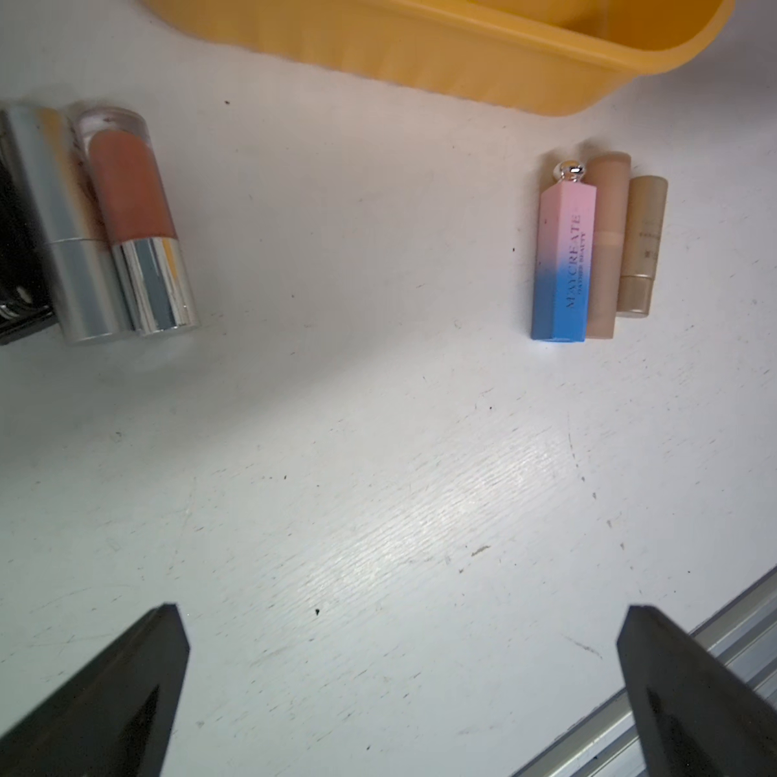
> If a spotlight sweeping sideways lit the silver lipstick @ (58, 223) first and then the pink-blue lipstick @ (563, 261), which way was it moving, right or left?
right
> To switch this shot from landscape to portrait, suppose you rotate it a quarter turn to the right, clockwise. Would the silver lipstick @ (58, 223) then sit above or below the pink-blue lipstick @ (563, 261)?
above
